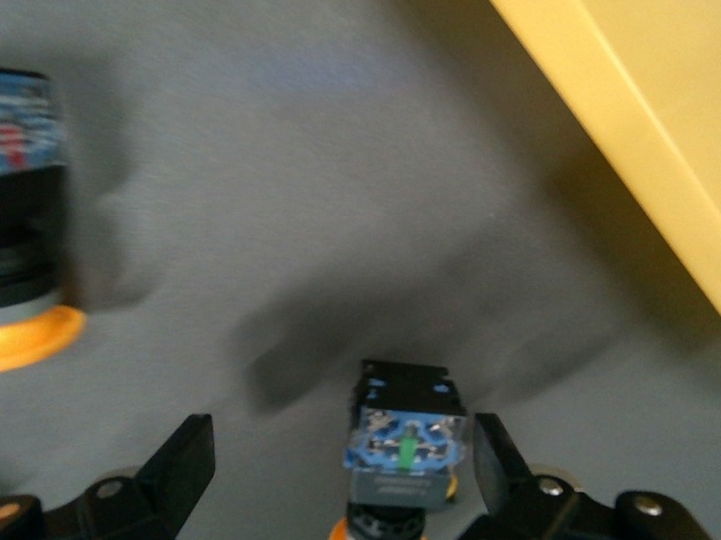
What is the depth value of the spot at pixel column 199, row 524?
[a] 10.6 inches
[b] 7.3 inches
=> [b] 7.3 inches
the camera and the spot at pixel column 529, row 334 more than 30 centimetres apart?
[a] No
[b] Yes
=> [a] No
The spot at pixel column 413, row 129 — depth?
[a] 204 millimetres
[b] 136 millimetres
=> [b] 136 millimetres
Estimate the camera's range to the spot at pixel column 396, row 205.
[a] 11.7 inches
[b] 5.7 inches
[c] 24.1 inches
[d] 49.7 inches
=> [b] 5.7 inches
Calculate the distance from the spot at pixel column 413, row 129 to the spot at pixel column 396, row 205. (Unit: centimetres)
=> 2.4 centimetres
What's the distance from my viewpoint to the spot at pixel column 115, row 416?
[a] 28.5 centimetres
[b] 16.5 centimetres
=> [b] 16.5 centimetres
